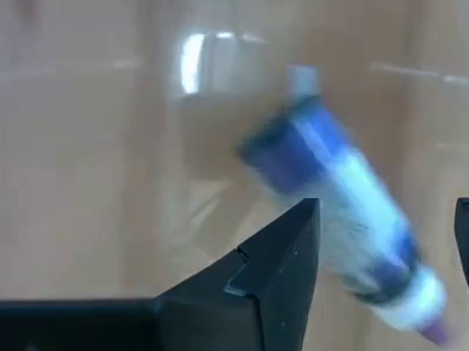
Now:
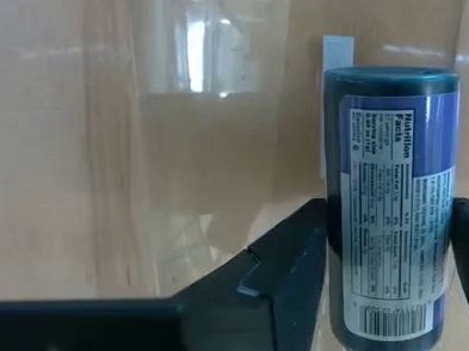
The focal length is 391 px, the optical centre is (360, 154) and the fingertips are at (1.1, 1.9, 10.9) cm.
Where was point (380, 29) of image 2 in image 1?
[348, 58]
